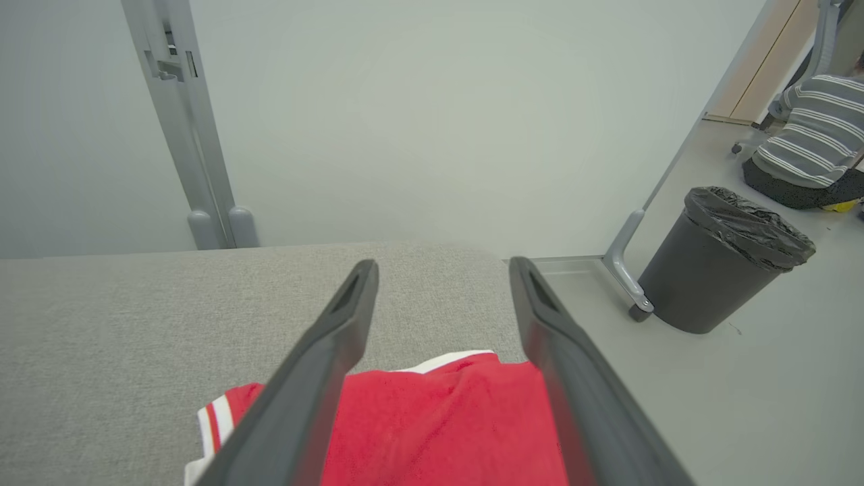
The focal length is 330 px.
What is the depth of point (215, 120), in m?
0.520
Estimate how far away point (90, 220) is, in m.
0.547
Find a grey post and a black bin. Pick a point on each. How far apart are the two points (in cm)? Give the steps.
Grey post: at (179, 121), depth ≈ 50.6 cm
Black bin: at (715, 277), depth ≈ 81.2 cm
Difference across the image ≈ 112.8 cm
Depth difference = 81.2 - 50.6 = 30.6 cm
Straight-line distance = sqrt(difference across the image^2 + depth difference^2) = sqrt(112.8^2 + 30.6^2) = 116.9 cm
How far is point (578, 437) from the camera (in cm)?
6.2
